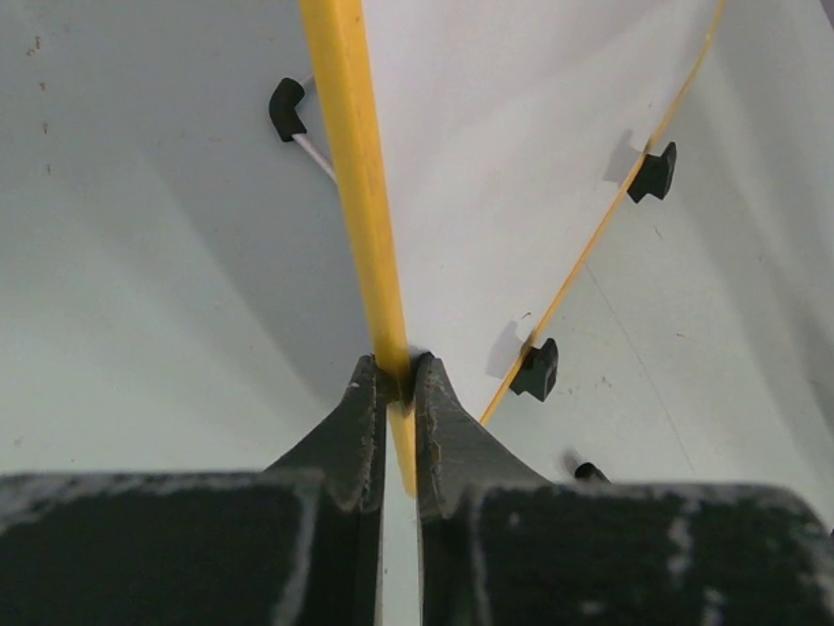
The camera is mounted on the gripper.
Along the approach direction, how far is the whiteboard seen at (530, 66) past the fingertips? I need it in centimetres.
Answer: 5.5 cm.
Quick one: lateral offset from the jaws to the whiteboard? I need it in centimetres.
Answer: Right 3.1 cm.
